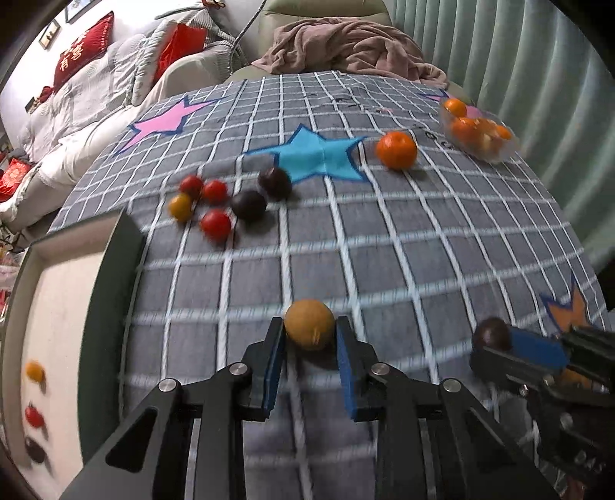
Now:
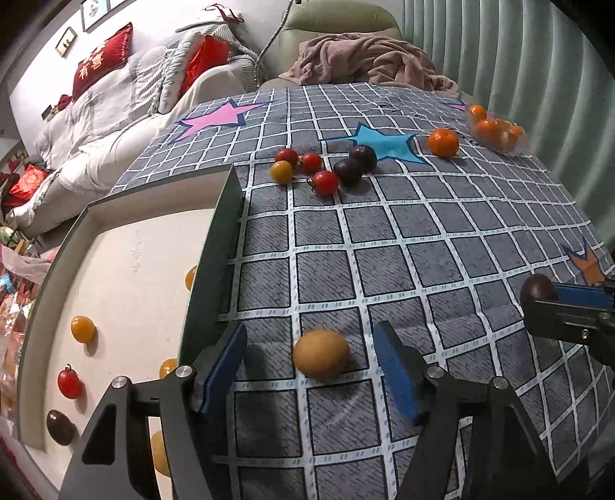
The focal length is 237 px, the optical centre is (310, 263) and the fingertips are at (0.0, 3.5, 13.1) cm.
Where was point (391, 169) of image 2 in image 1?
[312, 192]
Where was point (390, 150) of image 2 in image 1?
[321, 163]
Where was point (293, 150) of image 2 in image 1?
[197, 177]
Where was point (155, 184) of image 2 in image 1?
[70, 228]
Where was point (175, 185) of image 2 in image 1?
[84, 229]
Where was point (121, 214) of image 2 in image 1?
[56, 252]
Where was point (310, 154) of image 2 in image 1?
[215, 180]
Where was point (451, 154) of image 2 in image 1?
[405, 165]
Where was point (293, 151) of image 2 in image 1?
[198, 177]
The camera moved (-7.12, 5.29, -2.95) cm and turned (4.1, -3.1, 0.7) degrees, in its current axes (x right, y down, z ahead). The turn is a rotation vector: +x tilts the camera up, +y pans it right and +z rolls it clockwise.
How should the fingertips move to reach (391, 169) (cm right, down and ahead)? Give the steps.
Same point in image 1: (312, 192)
Lens distortion: too large to triangulate
Estimated depth ~ 21.9 cm
Right of the camera ~ 8.3 cm
Down from the camera ~ -9.6 cm
Offset = (right, down, depth) - fingertips = (8.3, -9.6, 21.9) - (0.0, 3.5, 13.1) = (8.3, -13.1, 8.8) cm
Is that point where the fingertips would close? no
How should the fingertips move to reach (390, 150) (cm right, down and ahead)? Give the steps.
Same point in image 1: (321, 163)
Lens distortion: too large to triangulate
Estimated depth ~ 24.0 cm
Right of the camera ~ 9.2 cm
Down from the camera ~ -13.0 cm
Offset = (right, down, depth) - fingertips = (9.2, -13.0, 24.0) - (0.0, 3.5, 13.1) = (9.2, -16.5, 10.9) cm
Is that point where the fingertips would close? no
